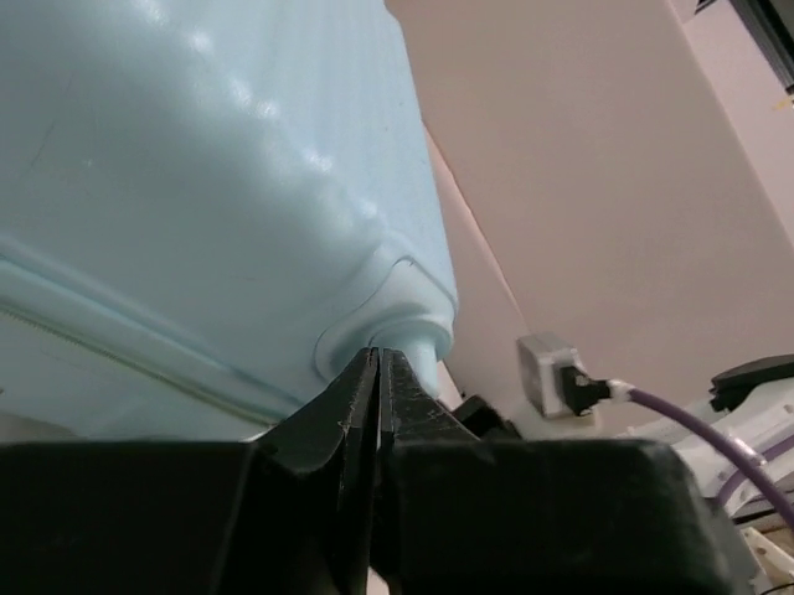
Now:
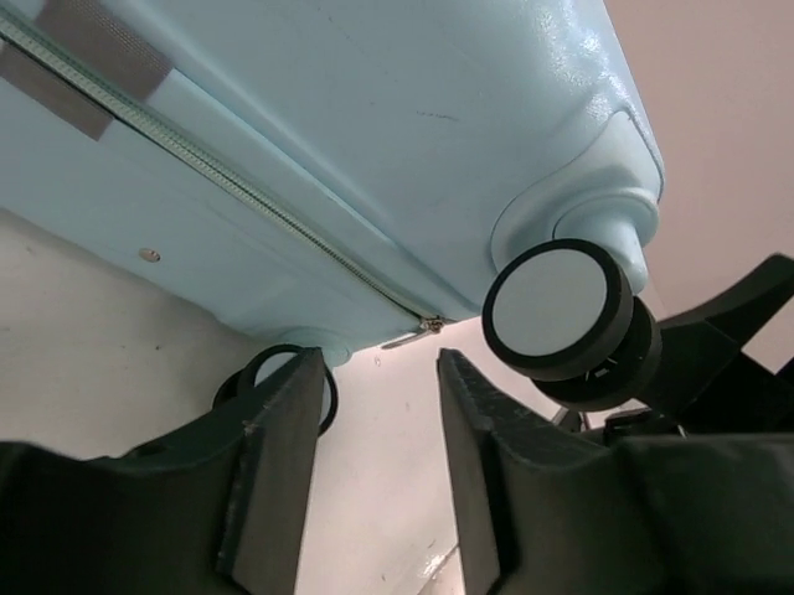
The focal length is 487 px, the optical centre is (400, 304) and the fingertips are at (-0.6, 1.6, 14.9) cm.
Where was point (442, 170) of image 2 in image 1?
[256, 315]
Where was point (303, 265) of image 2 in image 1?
[147, 391]
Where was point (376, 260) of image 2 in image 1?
[215, 384]
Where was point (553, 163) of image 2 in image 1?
[353, 301]
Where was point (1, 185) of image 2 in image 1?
out of view
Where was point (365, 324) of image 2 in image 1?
[219, 430]
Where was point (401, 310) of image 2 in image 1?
[247, 420]
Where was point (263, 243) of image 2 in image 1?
[104, 377]
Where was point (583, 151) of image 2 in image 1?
[375, 292]
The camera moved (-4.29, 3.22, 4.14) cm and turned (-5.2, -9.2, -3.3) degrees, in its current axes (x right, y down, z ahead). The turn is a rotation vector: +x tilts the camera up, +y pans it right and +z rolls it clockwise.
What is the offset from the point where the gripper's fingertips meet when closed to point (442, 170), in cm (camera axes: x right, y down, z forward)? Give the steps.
In image 1: (256, 315)
Lens distortion: small
With the camera's turn undone = (256, 315) rotated by (5.2, 9.2, 3.3) degrees = (338, 265)
Disparity in x = 338 - 442 = -104 px
Pixels from centre = 338 - 400 = -62 px
Depth = (focal length * move right - pixels from centre * move ahead) / disparity = (487 * (-4.29) - (-62) * 4.14) / (-104) = (-2089.23 - (-256.68)) / (-104) = -1832.55 / (-104) = 17.6 cm
Right of the camera = (x - centre x) * depth / focal length = (442 - 400) * 17.6 / 487 = 1.5 cm
Down from the camera = (y - centre y) * depth / focal length = (170 - 304) * 17.6 / 487 = -4.8 cm
From the fingertips = (right, down, depth) - fingertips = (1.5, -4.8, 17.6) - (-0.6, 1.6, 14.9) = (2.1, -6.4, 2.7) cm
Is that point where the fingertips would close? no
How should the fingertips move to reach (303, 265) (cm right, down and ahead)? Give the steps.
In image 1: (147, 391)
Lens distortion: small
With the camera's turn undone = (147, 391) rotated by (5.2, 9.2, 3.3) degrees = (238, 330)
Disparity in x = 238 - 303 = -65 px
Pixels from centre = 238 - 400 = -162 px
Depth = (focal length * move right - pixels from centre * move ahead) / disparity = (487 * (-4.29) - (-162) * 4.14) / (-65) = (-2089.23 - (-670.68)) / (-65) = -1418.55 / (-65) = 21.8 cm
Right of the camera = (x - centre x) * depth / focal length = (303 - 400) * 21.8 / 487 = -4.3 cm
Down from the camera = (y - centre y) * depth / focal length = (265 - 304) * 21.8 / 487 = -1.7 cm
From the fingertips = (right, down, depth) - fingertips = (-4.3, -1.7, 21.8) - (-0.6, 1.6, 14.9) = (-3.7, -3.3, 6.9) cm
Is that point where the fingertips would close? no
